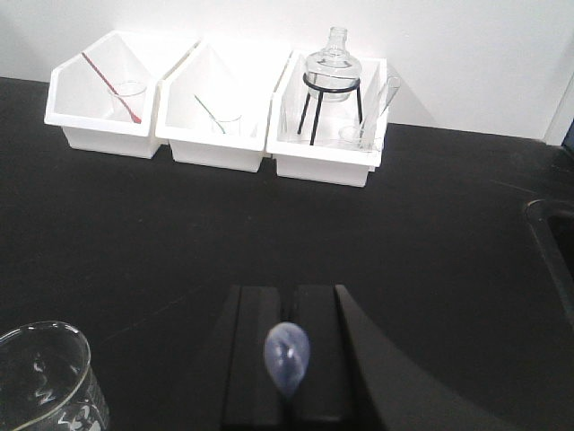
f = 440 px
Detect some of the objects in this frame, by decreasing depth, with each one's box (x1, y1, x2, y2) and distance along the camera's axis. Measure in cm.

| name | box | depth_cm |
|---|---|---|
| white plastic bin | [156, 39, 291, 172] | 74.9 |
| clear glass beaker | [108, 81, 146, 123] | 69.3 |
| white plastic bin | [45, 31, 196, 158] | 66.7 |
| clear glass tube | [339, 76, 401, 151] | 66.4 |
| clear glass bottle | [306, 27, 361, 101] | 59.2 |
| white plastic bin | [266, 51, 388, 187] | 59.0 |
| clear glass beaker | [0, 321, 109, 431] | 33.4 |

